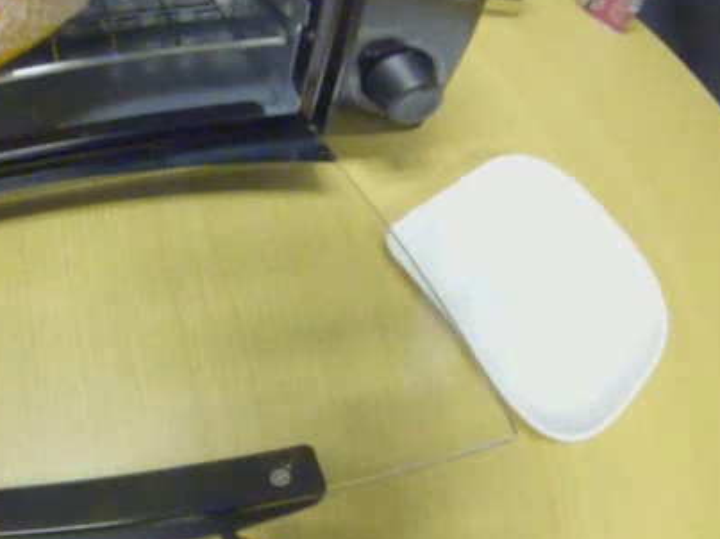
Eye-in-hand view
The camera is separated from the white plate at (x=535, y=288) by 0.280 metres.
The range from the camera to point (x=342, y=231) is 0.268 metres.
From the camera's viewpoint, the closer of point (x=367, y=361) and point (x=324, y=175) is point (x=367, y=361).
